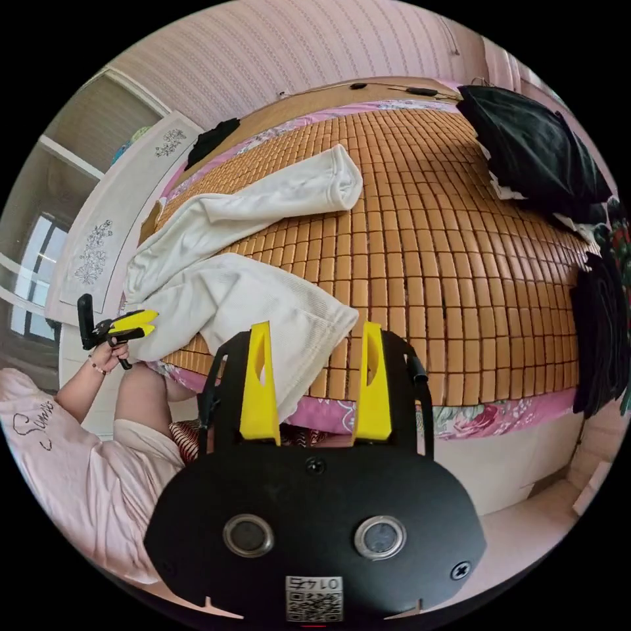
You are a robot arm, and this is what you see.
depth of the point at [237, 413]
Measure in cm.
6.4 centimeters
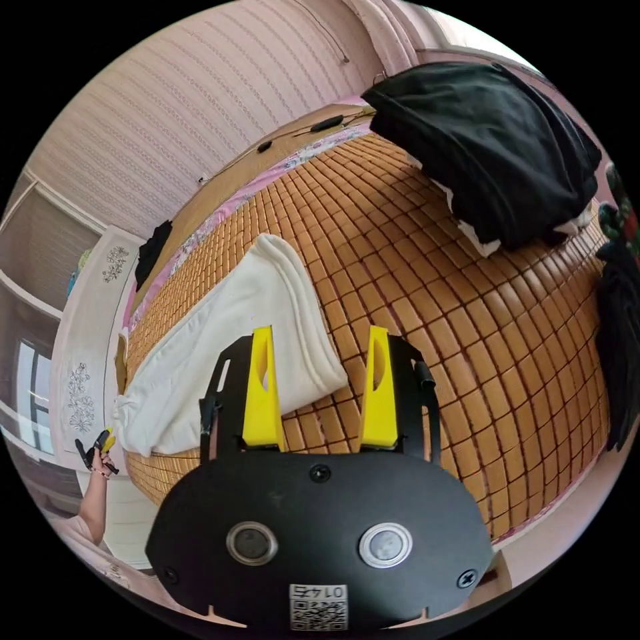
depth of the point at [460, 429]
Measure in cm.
12.9 centimeters
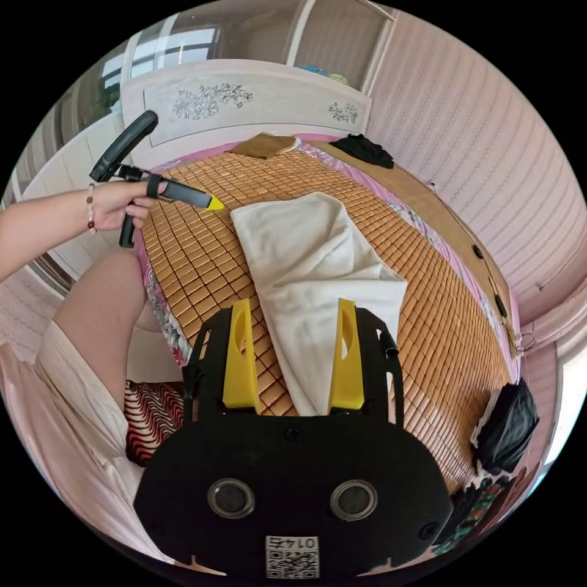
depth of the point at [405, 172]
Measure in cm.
102.4 centimeters
